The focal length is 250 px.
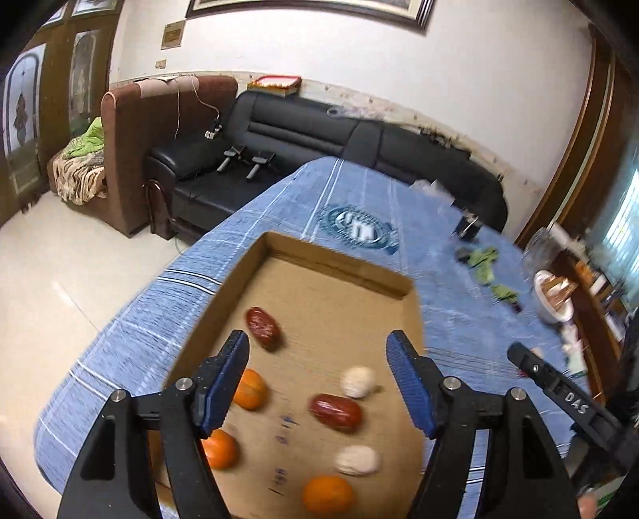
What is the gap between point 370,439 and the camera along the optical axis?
176 millimetres

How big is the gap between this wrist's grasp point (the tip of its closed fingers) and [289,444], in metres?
0.112

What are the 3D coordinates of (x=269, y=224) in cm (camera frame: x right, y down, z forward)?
(-7.2, -6.4, 35.4)

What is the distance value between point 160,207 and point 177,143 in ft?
1.230

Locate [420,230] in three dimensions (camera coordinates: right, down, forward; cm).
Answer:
(21.8, -8.0, 48.8)

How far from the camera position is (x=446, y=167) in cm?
114.8

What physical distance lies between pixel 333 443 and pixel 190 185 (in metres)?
1.217

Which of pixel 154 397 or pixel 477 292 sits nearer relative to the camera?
pixel 154 397

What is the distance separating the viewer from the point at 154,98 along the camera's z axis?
0.818 metres

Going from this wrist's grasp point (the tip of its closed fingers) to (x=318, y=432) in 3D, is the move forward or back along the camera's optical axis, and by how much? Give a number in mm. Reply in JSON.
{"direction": "forward", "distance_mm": 42}

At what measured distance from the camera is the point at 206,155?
1.135 metres

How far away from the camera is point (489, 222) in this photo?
115.5 centimetres

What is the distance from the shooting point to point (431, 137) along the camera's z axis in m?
1.167

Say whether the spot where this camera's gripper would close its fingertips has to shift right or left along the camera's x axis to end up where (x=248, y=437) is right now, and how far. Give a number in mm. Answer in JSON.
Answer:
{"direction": "left", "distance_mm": 55}

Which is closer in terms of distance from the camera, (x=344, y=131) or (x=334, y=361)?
(x=334, y=361)

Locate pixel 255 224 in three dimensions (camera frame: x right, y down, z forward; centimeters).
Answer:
(-9.0, -6.4, 34.4)

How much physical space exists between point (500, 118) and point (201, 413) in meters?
1.825

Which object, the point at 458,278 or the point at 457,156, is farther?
the point at 457,156

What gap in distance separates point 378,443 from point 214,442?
138mm

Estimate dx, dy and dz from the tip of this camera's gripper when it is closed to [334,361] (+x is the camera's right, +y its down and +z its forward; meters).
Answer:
(0.016, 0.056, 0.098)

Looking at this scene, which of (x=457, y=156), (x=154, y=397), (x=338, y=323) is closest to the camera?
(x=154, y=397)

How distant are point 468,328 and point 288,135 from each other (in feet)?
4.408

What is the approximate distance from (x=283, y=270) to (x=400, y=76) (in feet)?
4.999

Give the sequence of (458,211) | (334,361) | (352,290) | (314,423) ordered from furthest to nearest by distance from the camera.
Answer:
(458,211) → (352,290) → (334,361) → (314,423)

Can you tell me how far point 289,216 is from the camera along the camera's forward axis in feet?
1.273

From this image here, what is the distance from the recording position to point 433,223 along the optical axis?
0.538 meters

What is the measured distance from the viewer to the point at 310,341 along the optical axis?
0.239 metres
